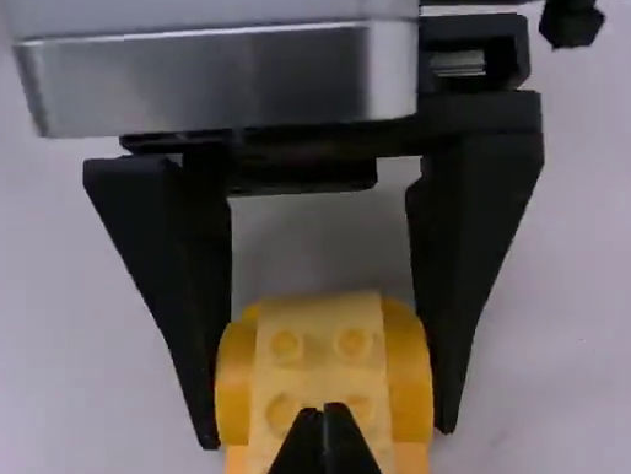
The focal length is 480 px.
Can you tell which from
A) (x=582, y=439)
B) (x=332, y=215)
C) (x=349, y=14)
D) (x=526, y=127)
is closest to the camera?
(x=349, y=14)

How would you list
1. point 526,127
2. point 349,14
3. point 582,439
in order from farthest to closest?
point 582,439, point 526,127, point 349,14

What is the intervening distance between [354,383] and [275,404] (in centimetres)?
1.8

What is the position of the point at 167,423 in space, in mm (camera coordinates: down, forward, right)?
(57, 144, -45)

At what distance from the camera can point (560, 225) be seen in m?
0.169

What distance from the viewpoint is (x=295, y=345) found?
0.110 meters

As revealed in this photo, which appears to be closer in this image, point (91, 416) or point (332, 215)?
point (91, 416)

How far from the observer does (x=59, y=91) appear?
75mm

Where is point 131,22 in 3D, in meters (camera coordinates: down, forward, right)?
(-0.031, 0.071, -0.027)

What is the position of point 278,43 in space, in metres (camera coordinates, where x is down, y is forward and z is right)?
(-0.028, 0.071, -0.005)

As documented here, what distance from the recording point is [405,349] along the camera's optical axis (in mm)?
114

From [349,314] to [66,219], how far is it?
0.139m

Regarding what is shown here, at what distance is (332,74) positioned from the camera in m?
0.072

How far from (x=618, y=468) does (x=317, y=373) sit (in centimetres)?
8.8

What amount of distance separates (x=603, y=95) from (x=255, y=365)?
18.7 centimetres

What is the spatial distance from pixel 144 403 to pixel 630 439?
0.465 ft

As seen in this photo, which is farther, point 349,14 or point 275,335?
point 275,335

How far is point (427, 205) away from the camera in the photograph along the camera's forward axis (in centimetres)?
12.4

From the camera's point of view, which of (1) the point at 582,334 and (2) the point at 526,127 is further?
(1) the point at 582,334

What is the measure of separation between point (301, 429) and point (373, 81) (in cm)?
5.7

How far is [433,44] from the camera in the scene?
10.8 cm

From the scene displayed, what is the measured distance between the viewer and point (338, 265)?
0.170 meters

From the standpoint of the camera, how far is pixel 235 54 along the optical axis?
0.072m
